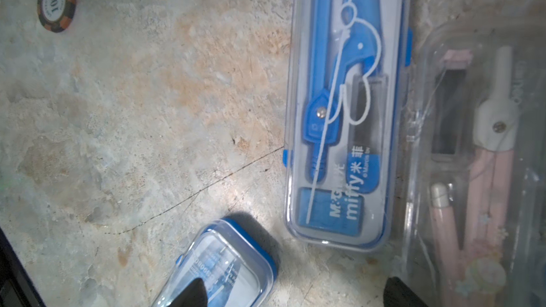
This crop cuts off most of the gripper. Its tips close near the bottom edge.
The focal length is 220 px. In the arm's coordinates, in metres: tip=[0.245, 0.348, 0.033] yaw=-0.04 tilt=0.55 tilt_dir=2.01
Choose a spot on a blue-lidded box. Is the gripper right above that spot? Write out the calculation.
Blue-lidded box: pixel (349, 45)
Going straight down, the gripper lands at: (305, 264)
Error right in the picture ≈ 0.024 m
Error up in the picture ≈ 0.105 m
Picture right, in the arm's axes = (cos(yaw), sin(yaw)) = (cos(-0.04), sin(-0.04)) = (0.999, -0.040)
Picture up, in the arm's axes = (-sin(yaw), cos(yaw)) = (0.040, 0.999)
Move = error right × picture right + error up × picture up = 0.024 × (0.999, -0.040) + 0.105 × (0.040, 0.999) = (0.028, 0.104) m
New position = tip + move = (0.245, 0.348) + (0.028, 0.104) = (0.273, 0.452) m
Length of the move = √(0.028² + 0.104²) = 0.108 m
Lined up (within 0.02 m)? 0.108 ≥ 0.02, so no
